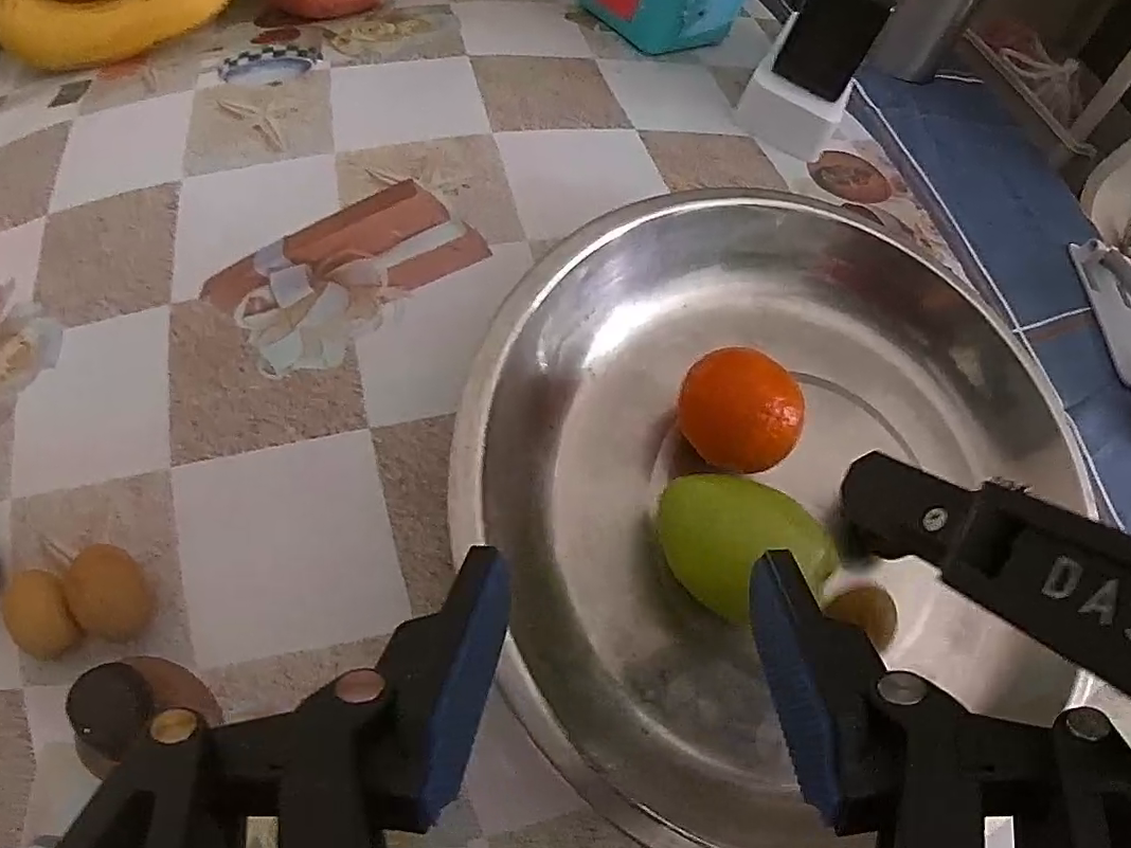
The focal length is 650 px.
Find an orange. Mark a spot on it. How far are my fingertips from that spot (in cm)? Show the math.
Where the fingertips would meet: at (621, 561), depth ≈ 13.1 cm
Orange: at (738, 403), depth ≈ 18.9 cm
Forward = object depth - fingertip depth = 18.9 - 13.1 = 5.8 cm
Right of the fingertips ≈ 3.4 cm
Down from the fingertips ≈ -3.1 cm
Distance = √(forward² + right² + down²) = √(5.8² + 3.4² + (-3.1)²) = 7.4 cm
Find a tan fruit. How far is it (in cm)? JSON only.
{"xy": [109, 595], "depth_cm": 12.6}
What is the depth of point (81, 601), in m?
0.122
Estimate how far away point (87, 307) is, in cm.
17.6
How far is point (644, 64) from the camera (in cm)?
31.6
